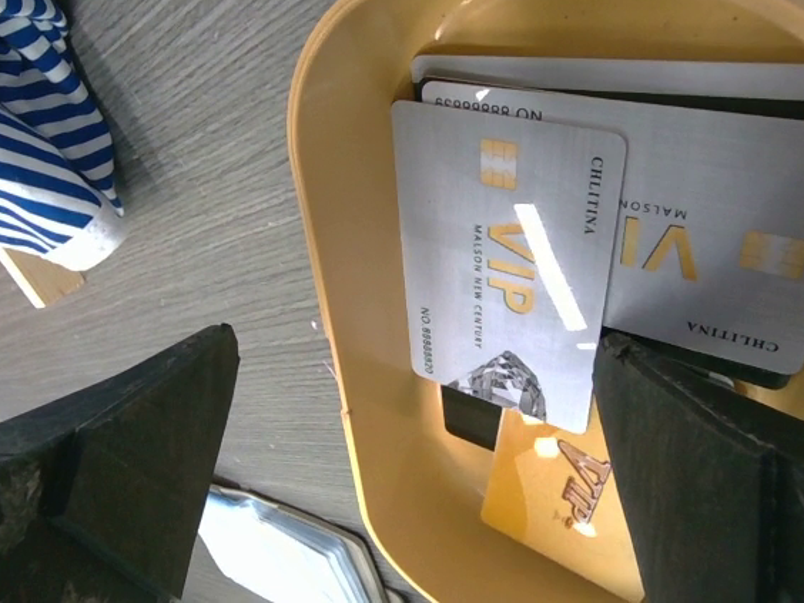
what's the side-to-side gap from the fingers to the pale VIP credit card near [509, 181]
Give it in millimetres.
21 mm to the right
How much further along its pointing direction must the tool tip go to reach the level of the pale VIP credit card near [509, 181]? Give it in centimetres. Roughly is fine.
~2 cm
